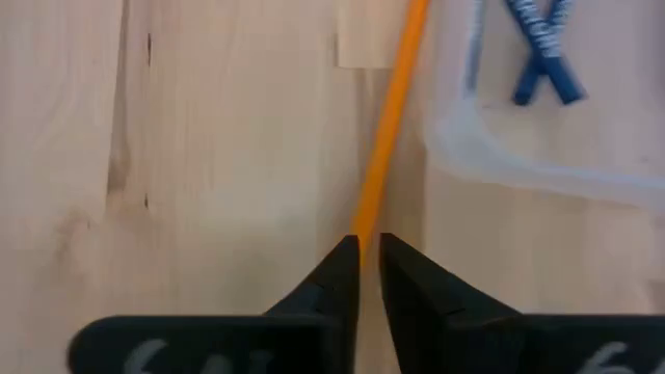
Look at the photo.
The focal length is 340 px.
[INFO] fingertip plane to the blue crayon located at (541, 35) (m): 0.044
[INFO] Gripper-view vertical move to the blue crayon located at (541, 35): up
[INFO] the blue crayon located at (541, 35) sideways distance from gripper (m; count right as positive): +0.069
